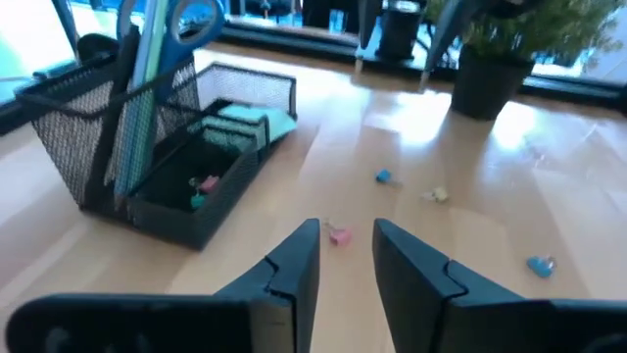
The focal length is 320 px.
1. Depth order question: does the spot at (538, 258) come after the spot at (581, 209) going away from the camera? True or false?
False.
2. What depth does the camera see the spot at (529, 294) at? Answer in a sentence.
Its depth is about 219 millimeters.
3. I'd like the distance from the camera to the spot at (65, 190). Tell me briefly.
262 millimeters.
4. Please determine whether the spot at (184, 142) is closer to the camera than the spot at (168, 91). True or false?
False.
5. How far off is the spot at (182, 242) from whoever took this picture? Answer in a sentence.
It's about 224 millimeters away.
